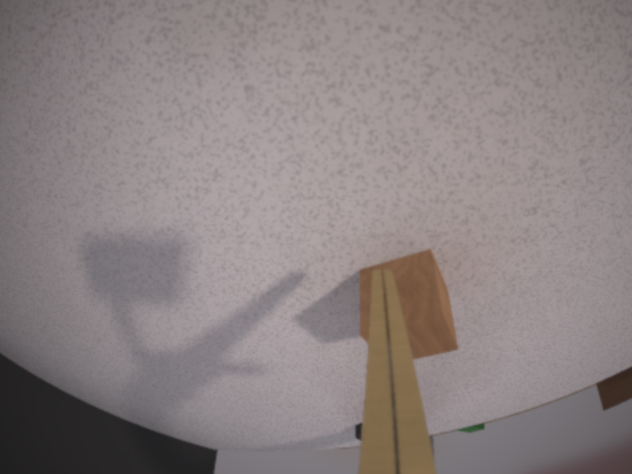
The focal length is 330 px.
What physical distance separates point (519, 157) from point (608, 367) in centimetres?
39.7

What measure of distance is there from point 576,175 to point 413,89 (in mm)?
85

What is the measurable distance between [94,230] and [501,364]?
0.34m

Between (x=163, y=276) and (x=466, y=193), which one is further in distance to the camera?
(x=163, y=276)

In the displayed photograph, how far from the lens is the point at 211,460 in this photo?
3.161ft

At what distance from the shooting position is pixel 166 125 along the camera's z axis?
0.380 ft

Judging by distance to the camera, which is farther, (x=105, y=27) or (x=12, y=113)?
(x=12, y=113)

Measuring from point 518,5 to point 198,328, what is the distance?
266 millimetres

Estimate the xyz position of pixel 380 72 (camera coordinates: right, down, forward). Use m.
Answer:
(0.020, -0.053, 0.095)

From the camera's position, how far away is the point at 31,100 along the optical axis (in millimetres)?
105

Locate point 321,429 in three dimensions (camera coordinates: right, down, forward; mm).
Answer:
(4, 314, 474)

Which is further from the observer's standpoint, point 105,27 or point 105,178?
point 105,178

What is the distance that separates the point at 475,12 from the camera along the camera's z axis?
0.08 meters

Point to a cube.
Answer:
(416, 303)

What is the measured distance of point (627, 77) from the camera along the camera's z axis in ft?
0.24

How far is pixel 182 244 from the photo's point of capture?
0.545 feet

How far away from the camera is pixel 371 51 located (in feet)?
0.30

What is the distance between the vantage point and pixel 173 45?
0.09 m
